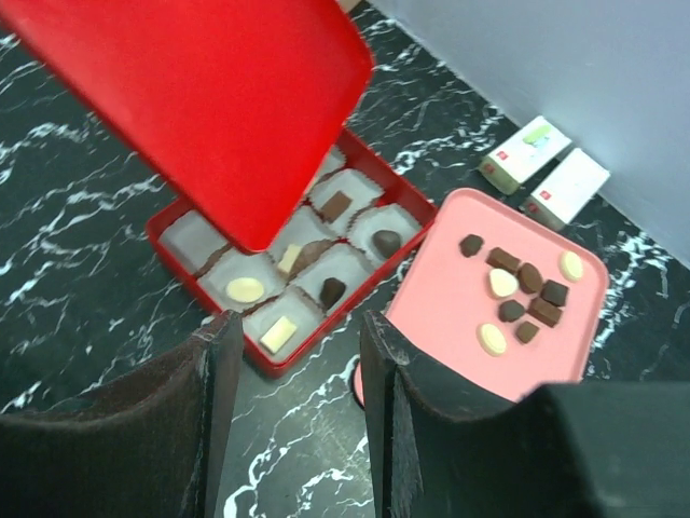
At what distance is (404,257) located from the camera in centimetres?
55.3

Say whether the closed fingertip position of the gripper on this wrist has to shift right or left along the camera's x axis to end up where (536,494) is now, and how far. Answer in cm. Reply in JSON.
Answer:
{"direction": "right", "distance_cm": 3.1}

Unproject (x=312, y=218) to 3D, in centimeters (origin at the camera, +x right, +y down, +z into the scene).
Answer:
(-3.8, -4.6, 53.7)

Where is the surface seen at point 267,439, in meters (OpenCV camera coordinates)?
(-0.076, 0.176, 0.451)

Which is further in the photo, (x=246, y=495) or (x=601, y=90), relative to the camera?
(x=601, y=90)

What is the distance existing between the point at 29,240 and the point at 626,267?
0.711 m

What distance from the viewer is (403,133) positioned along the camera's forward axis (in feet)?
2.073

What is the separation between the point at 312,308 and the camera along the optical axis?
49.4cm

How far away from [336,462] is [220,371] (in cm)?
38.1

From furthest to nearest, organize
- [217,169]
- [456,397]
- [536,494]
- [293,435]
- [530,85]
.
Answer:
[530,85]
[293,435]
[217,169]
[456,397]
[536,494]

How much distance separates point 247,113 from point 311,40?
109mm

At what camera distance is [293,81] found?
0.354 meters

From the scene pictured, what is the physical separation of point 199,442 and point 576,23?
2.037 feet

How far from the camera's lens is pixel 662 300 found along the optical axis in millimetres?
596

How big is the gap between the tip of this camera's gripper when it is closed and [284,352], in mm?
334

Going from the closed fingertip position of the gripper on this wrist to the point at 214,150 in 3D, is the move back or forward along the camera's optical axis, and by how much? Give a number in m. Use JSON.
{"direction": "forward", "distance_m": 0.138}

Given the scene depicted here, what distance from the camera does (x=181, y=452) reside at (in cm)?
8.2

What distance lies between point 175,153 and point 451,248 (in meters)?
0.382

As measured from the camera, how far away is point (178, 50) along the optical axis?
0.278 m

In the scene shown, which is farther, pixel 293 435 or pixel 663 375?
pixel 663 375

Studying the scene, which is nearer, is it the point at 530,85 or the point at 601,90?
the point at 601,90

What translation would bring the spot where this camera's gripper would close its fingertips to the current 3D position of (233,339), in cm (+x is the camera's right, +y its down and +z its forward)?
(-1.7, 0.3, -1.9)

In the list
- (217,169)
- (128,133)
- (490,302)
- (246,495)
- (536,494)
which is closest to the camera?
(536,494)

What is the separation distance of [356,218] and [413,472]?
47.9 cm

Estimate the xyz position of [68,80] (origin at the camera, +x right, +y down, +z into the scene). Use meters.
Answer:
(-0.138, -0.089, 0.225)

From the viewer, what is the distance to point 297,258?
510 mm

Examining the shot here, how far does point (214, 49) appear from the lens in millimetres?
300
